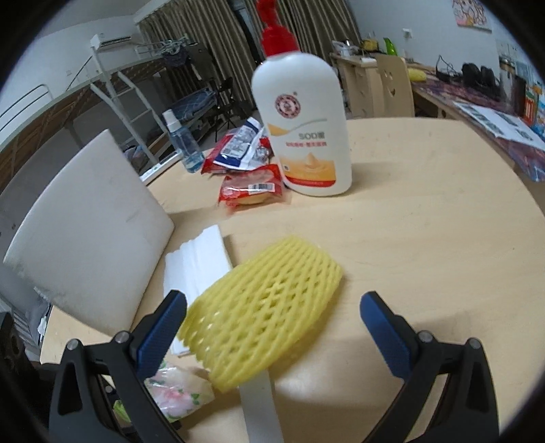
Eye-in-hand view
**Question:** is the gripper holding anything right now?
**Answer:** no, jaws look open and empty

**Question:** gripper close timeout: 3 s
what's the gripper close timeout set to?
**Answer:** The gripper close timeout is 3 s.

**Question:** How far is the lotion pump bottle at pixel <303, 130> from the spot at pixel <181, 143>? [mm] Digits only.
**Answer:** 262

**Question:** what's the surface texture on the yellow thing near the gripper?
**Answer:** small raised bumps in rows

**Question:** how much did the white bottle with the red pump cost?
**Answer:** Can't tell the price from the photo.

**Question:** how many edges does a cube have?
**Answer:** A cube has 12 edges.

